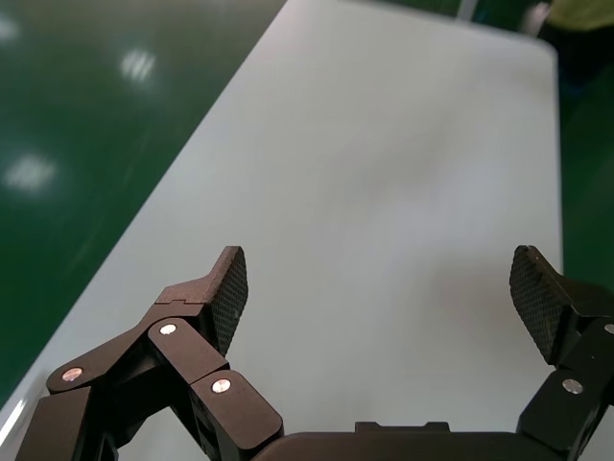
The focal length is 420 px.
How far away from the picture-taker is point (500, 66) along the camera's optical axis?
2.229 ft

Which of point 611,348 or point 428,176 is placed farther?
point 428,176

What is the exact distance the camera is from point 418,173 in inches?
21.66

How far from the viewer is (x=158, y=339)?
0.345 ft

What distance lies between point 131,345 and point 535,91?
28.99 inches

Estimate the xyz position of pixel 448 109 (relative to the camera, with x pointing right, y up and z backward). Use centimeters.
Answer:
(21.5, 18.4, -61.7)

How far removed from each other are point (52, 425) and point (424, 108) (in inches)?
24.30

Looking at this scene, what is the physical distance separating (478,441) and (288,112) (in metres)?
0.56

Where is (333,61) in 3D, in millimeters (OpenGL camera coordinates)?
(42, 260, -645)

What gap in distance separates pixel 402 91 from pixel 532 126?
20.9cm

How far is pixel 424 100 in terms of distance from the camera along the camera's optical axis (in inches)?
24.46

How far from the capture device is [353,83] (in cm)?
62.7

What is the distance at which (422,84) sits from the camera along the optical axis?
63.9 cm

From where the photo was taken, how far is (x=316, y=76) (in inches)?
24.63

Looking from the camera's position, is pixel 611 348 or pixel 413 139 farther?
pixel 413 139

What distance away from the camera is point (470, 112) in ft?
2.02

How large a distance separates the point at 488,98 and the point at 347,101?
0.756 ft

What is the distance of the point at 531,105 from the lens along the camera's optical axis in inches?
25.11

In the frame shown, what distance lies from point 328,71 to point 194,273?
0.37 metres

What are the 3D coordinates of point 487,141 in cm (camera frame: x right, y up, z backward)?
(26.5, 13.0, -59.1)

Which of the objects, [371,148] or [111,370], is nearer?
[111,370]
